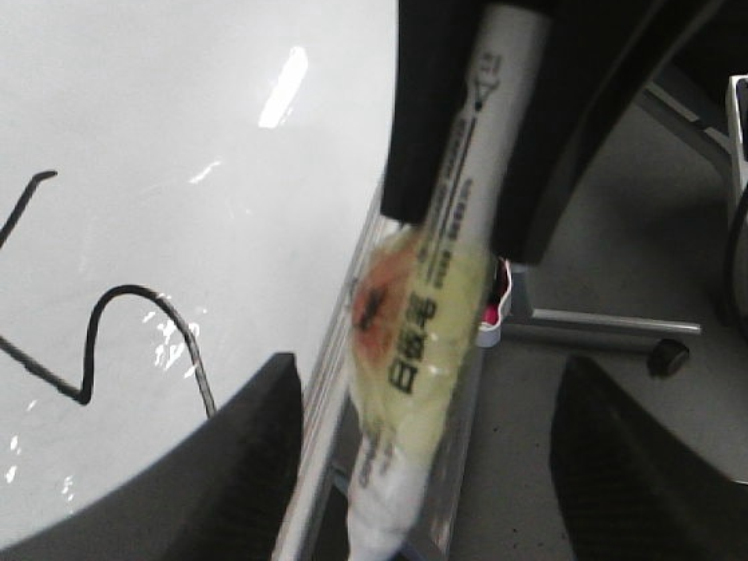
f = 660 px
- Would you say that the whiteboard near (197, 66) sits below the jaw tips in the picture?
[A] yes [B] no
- B
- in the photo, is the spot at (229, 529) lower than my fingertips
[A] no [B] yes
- B
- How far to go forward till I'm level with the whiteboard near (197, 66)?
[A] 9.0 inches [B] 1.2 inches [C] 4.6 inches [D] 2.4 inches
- A
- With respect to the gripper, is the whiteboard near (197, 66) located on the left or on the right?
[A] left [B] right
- A
